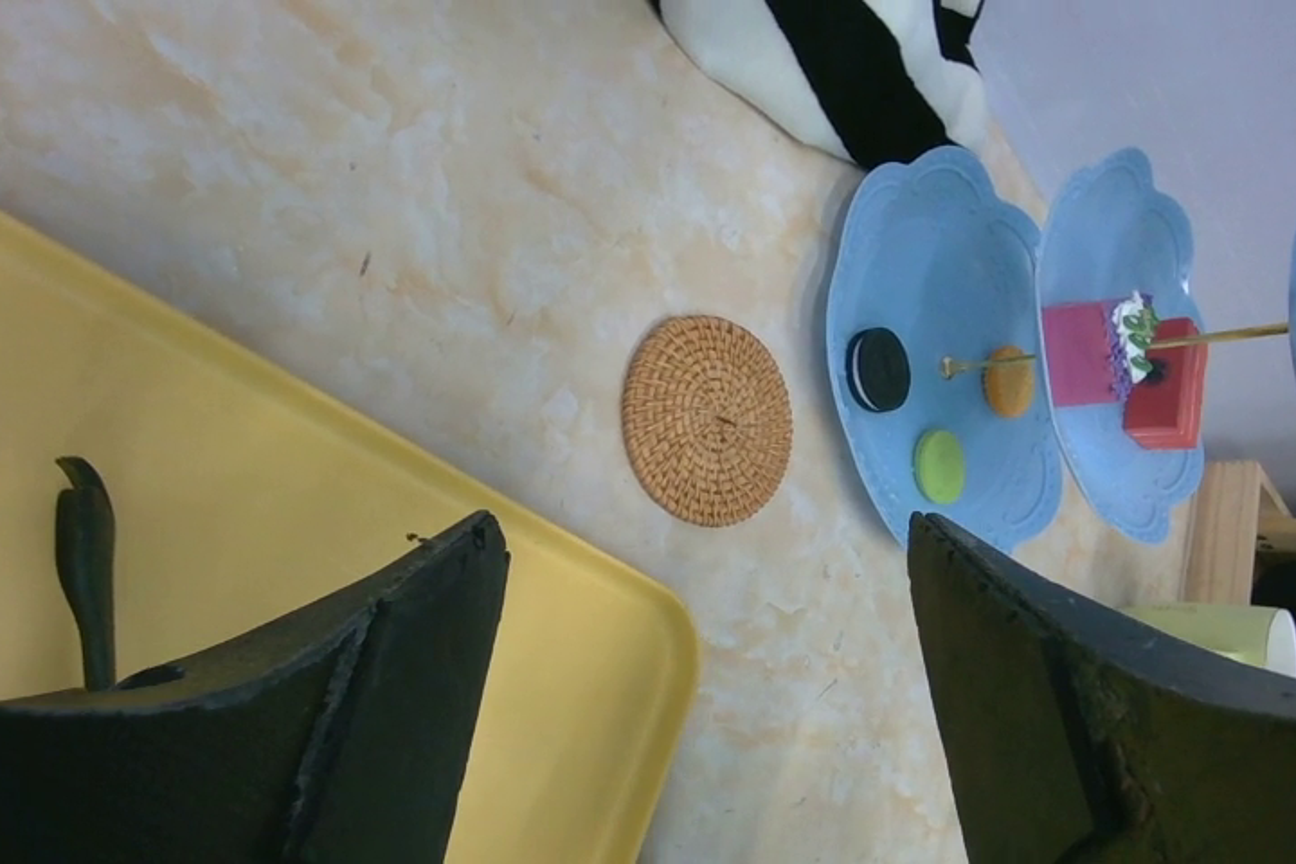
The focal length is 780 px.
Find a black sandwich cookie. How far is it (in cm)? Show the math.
Location: (875, 351)
Opposite edges: (878, 328), (878, 411)
Span in pixels = 411 − 328 = 83 px
Real span ≈ 4.5 cm
Distance = focal length × real span ÷ span in pixels = 780 × 4.5 ÷ 83 = 42.3 cm
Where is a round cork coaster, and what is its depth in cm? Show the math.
Location: (706, 395)
Opposite edges: (706, 317), (706, 526)
Span in pixels = 526 − 317 = 209 px
Real span ≈ 9.6 cm
Distance = focal length × real span ÷ span in pixels = 780 × 9.6 ÷ 209 = 35.8 cm
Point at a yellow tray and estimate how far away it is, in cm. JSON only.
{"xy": [270, 494], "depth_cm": 24.0}
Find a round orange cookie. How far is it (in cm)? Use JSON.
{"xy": [1008, 400], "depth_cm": 51.7}
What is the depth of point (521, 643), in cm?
28.7
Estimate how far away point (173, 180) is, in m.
0.233
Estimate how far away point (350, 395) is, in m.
0.261
